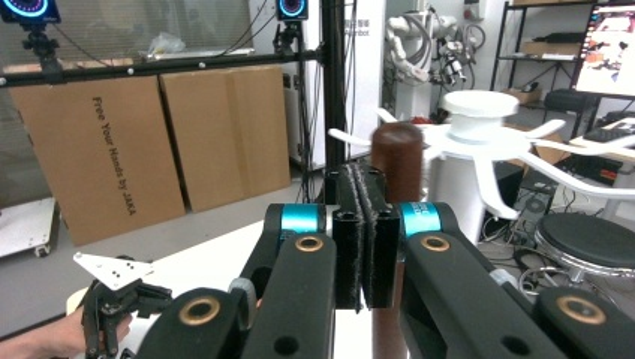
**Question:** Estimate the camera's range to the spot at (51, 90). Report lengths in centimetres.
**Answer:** Its depth is about 159.6 centimetres.

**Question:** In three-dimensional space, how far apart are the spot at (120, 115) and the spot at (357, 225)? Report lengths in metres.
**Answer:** Somewhere around 2.075 metres.

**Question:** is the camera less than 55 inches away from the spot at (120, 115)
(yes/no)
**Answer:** No

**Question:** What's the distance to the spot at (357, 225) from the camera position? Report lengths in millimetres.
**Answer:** Its depth is about 80 millimetres.

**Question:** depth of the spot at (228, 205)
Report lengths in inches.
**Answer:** Looks like 90.5 inches.

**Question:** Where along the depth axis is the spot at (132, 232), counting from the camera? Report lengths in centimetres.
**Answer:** Close to 202.6 centimetres.

